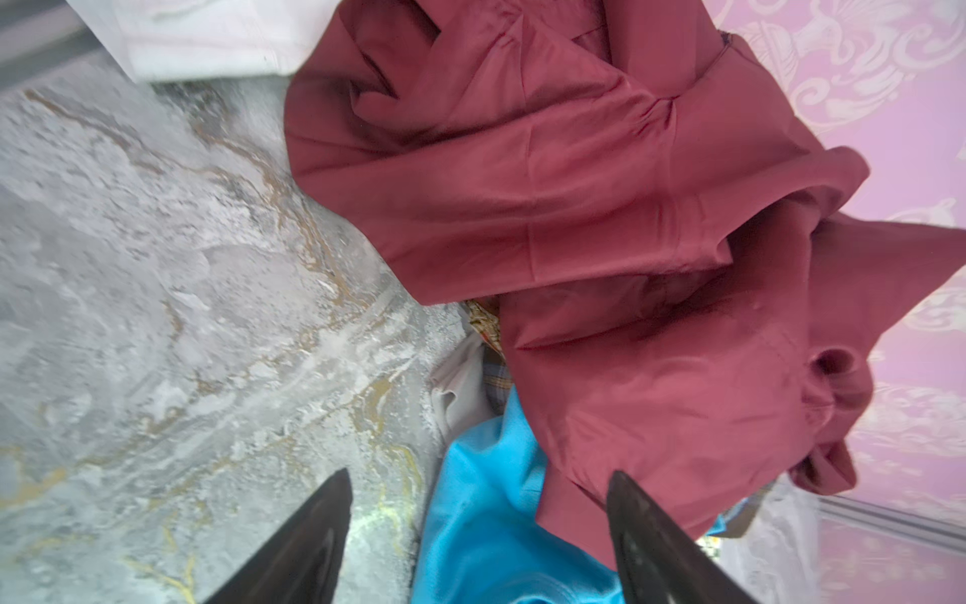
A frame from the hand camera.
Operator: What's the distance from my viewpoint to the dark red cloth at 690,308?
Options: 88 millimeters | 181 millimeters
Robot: 181 millimeters
